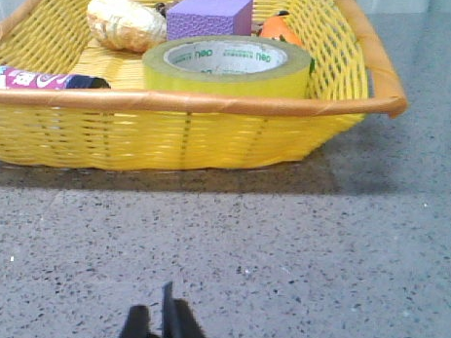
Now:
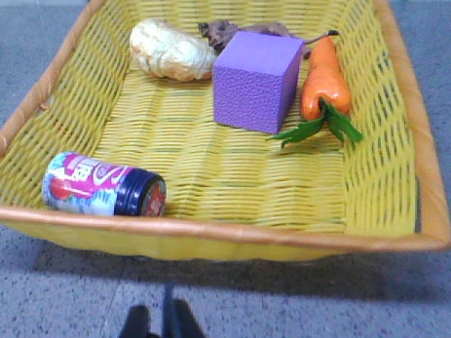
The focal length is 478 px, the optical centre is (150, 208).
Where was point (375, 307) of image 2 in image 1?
[335, 197]
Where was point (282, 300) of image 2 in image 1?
[237, 196]
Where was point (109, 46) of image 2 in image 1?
[67, 21]
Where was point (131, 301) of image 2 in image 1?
[73, 202]
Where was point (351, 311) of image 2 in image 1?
[309, 200]
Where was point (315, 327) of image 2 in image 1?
[271, 213]
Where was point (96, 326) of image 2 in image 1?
[31, 222]
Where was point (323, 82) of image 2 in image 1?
[275, 31]
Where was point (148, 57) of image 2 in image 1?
[105, 23]
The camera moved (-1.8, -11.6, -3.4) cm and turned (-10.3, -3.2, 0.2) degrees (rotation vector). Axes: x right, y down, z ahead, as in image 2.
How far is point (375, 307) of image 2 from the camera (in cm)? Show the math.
Same point in image 1: (335, 197)
Lens distortion: small
With the camera's turn undone = (335, 197) rotated by (10.3, 3.2, -0.2) degrees = (371, 108)
Shift in y = 108 − 307 = -199 px
Pixels from centre = 108 − 208 = -100 px
Depth = (focal length × move down − pixels from centre × move ahead) ÷ shift = (478 × (-11.6) − (-100) × (-3.4)) ÷ (-199) = (-5544.8 − 340) ÷ (-199) = -5884.8 ÷ (-199) = 29.6 cm
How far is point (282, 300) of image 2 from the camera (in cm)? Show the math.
Same point in image 1: (237, 196)
Lens distortion: small
With the camera's turn undone = (237, 196) rotated by (10.3, 3.2, -0.2) degrees = (267, 108)
Shift in y = 108 − 300 = -192 px
Pixels from centre = 108 − 208 = -100 px
Depth = (focal length × move down − pixels from centre × move ahead) ÷ shift = (478 × (-11.6) − (-100) × (-3.4)) ÷ (-192) = (-5544.8 − 340) ÷ (-192) = -5884.8 ÷ (-192) = 30.7 cm
